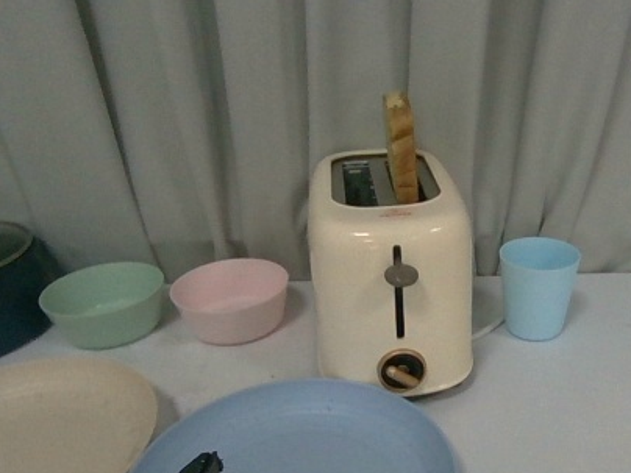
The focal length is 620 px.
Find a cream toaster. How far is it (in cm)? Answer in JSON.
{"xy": [392, 266], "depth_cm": 45.4}
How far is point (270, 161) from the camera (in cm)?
62.0
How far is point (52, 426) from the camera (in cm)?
50.7
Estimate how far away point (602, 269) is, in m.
0.725
